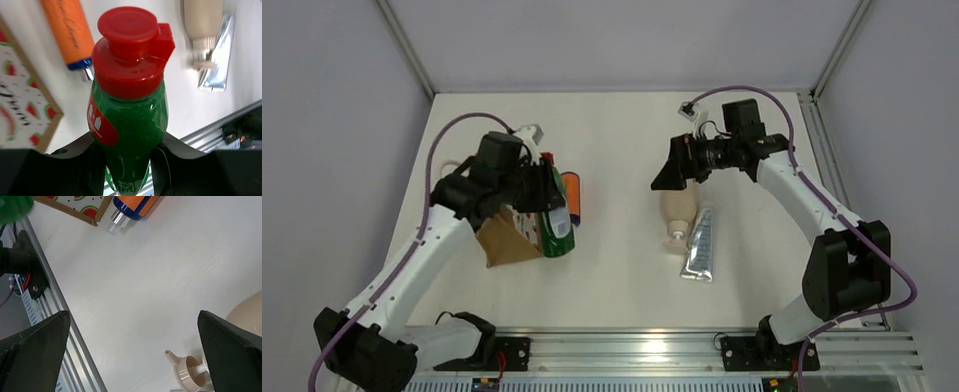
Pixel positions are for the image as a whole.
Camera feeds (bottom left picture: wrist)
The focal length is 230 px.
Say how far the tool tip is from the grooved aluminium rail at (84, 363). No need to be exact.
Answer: 34 cm in a straight line.
